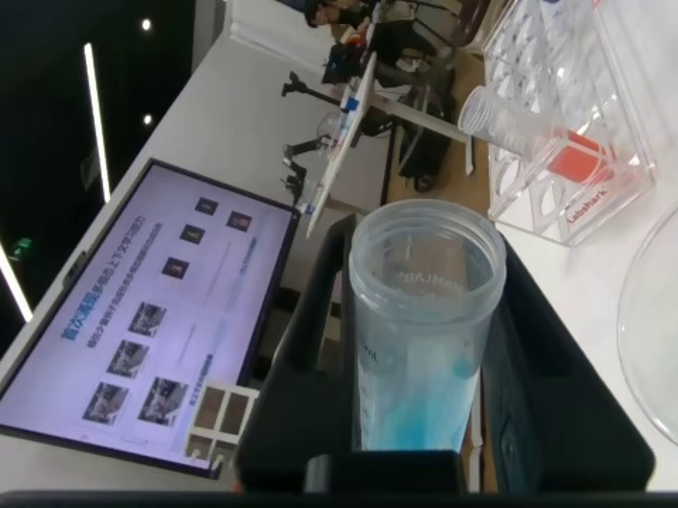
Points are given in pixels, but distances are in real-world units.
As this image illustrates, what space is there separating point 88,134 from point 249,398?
4052mm

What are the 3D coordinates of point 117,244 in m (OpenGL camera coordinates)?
(-1.409, 0.058, -3.033)

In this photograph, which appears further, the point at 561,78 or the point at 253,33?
the point at 253,33

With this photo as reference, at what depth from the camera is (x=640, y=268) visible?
268 mm

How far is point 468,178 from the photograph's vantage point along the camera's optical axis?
2.52m

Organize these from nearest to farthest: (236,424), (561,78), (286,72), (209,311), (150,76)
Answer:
(561,78), (236,424), (209,311), (286,72), (150,76)

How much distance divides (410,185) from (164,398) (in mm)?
2359

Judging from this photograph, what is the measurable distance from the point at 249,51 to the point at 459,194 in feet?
10.49

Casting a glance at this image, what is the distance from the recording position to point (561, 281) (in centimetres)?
34.1

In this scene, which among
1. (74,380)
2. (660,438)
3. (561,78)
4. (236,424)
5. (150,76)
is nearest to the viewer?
(660,438)

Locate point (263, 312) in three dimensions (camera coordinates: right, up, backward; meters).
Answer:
(-0.492, -0.389, -3.070)

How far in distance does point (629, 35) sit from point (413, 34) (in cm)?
338.8

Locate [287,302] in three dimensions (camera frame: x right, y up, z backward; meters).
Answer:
(-0.358, -0.347, -3.286)

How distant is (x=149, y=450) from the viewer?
2.46 meters

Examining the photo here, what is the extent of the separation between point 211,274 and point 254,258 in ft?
1.05

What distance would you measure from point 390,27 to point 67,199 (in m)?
3.59

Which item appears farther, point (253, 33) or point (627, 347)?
point (253, 33)

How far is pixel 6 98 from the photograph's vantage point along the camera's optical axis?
3825 mm

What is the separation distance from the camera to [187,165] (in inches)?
148.52

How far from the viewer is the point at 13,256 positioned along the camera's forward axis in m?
4.43

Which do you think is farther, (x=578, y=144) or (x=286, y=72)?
(x=286, y=72)

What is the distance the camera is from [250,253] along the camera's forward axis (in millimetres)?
3273

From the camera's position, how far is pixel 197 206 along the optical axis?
131.60 inches
